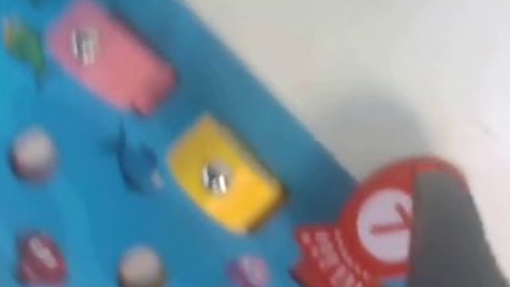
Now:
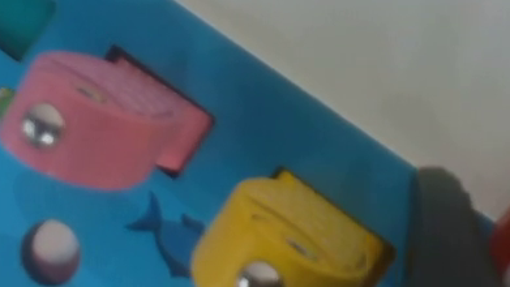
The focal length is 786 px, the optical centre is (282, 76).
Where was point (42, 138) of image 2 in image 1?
[81, 45]
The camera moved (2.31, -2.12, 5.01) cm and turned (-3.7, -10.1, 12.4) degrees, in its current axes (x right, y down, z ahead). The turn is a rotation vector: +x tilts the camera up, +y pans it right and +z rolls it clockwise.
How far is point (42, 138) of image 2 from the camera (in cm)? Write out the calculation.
In image 1: (81, 45)
Lens distortion: small
Corrected for the turn = (81, 45) rotated by (3.7, 10.1, -12.4) degrees = (215, 24)
Parallax in x = 215 - 42 = 173 px
Pixels from centre = 215 - 282 = -67 px
Depth = (focal length × move right - pixels from centre × move ahead) / parallax = (786 × 2.31 - (-67) × 5.01) / 173 = (1815.66 - (-335.67)) / 173 = 2151.33 / 173 = 12.4 cm
